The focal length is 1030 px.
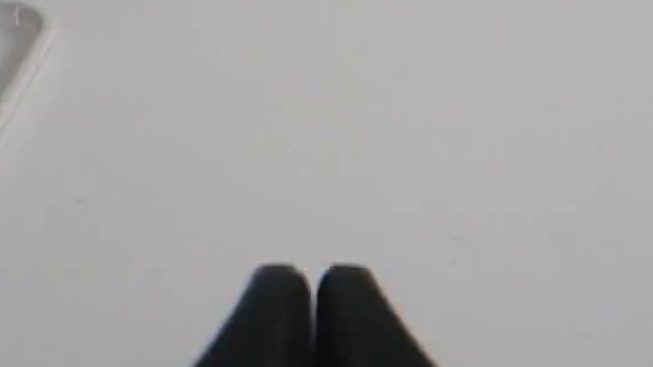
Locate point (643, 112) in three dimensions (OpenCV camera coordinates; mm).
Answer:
(153, -35, 502)

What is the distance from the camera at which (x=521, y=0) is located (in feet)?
1.93

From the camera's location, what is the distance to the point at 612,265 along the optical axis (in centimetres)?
40.9

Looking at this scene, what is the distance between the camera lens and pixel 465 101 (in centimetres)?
49.4

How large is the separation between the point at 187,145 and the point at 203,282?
0.280 ft

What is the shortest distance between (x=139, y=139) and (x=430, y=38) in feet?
0.58

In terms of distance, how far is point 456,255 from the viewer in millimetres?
403

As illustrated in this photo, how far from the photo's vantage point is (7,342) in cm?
34.6

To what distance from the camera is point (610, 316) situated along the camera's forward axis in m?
0.39

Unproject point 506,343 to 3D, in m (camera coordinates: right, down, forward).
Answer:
(0.063, 0.056, 0.369)

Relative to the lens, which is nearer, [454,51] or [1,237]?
[1,237]

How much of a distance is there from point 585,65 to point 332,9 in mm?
137

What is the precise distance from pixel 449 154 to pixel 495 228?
51 millimetres

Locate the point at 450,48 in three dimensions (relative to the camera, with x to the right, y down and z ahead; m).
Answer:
(0.065, -0.070, 0.533)

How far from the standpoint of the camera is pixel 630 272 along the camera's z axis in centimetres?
40.6

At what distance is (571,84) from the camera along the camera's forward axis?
51.7 cm

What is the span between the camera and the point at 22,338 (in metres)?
0.35

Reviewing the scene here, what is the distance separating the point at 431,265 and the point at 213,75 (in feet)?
0.51

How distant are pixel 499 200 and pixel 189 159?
132mm
